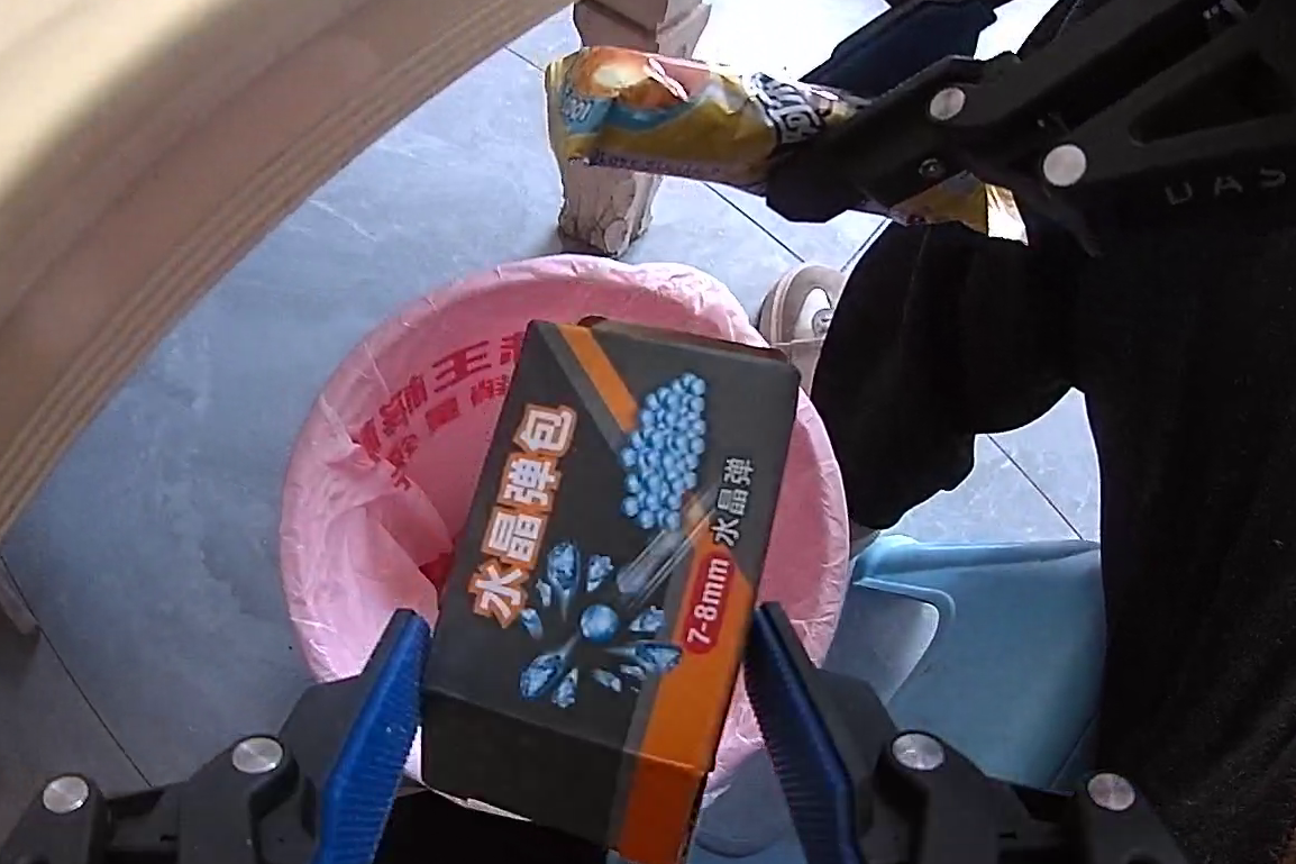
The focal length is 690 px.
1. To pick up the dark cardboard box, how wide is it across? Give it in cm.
5 cm
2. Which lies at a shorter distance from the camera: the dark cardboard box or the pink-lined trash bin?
the dark cardboard box
